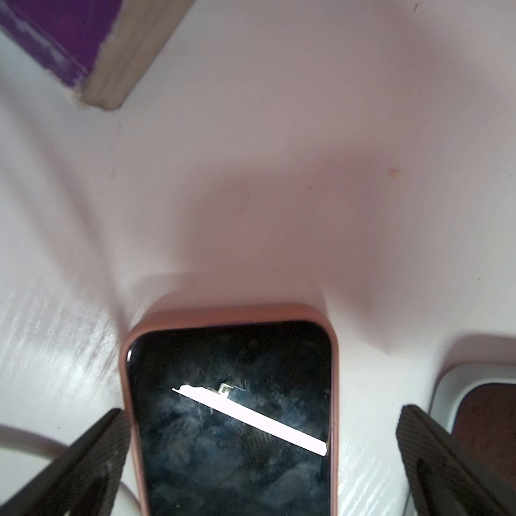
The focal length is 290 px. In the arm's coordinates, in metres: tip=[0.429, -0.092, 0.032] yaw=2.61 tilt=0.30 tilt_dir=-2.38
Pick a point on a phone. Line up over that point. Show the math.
Phone: at (230, 377)
Where the gripper would land: (262, 401)
Offset right in the picture ≈ -0.011 m
Offset up in the picture ≈ 0.010 m
Picture right, in the arm's axes = (cos(yaw), sin(yaw)) = (cos(2.61), sin(2.61)) = (-0.862, 0.507)
Picture up, in the arm's axes = (-sin(yaw), cos(yaw)) = (-0.507, -0.862)
Move = offset right × picture right + offset up × picture up = -0.011 × (-0.862, 0.507) + 0.010 × (-0.507, -0.862) = (0.004, -0.014) m
Target = tip + move = (0.429, -0.092) + (0.004, -0.014) = (0.433, -0.106) m
Length of the move = √(0.004² + (-0.014)²) = 0.015 m
Lined up to begin with (within 0.02 m)? 0.015 < 0.02, so yes
